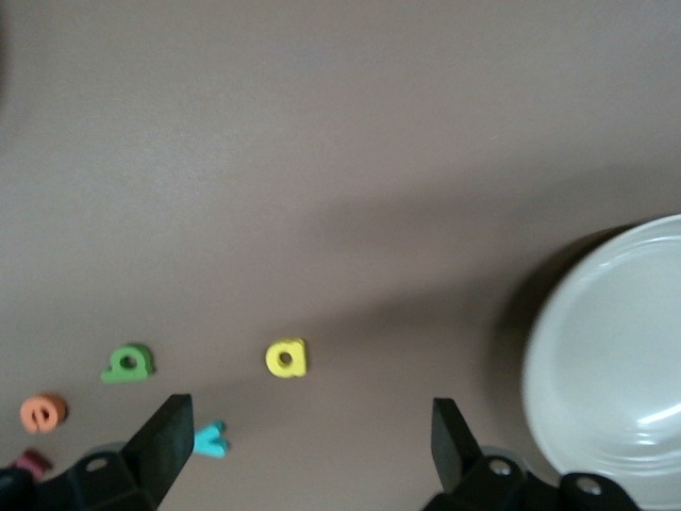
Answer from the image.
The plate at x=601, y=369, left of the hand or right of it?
right

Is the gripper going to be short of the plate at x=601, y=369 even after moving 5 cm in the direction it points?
yep

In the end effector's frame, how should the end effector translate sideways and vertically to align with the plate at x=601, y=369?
18.7 cm to the right and 3.0 cm down

